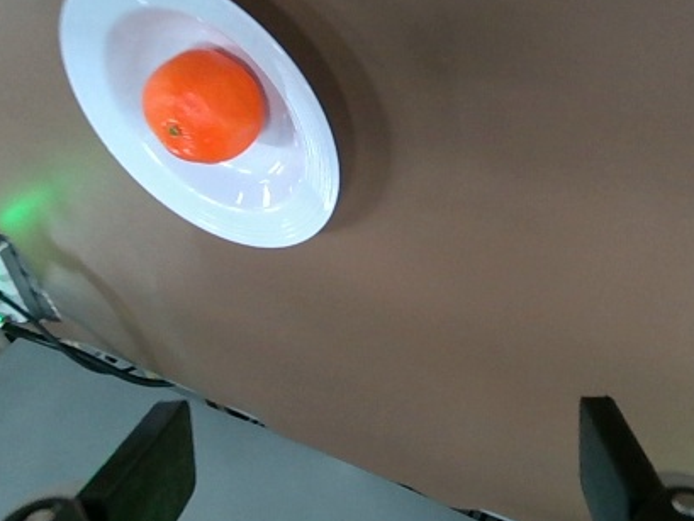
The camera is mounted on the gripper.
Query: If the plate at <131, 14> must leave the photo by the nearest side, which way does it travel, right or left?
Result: Left.
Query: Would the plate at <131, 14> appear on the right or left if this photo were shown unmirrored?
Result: Left.
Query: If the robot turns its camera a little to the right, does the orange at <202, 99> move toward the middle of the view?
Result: No.
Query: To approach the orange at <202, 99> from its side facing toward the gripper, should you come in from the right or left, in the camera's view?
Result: Right.
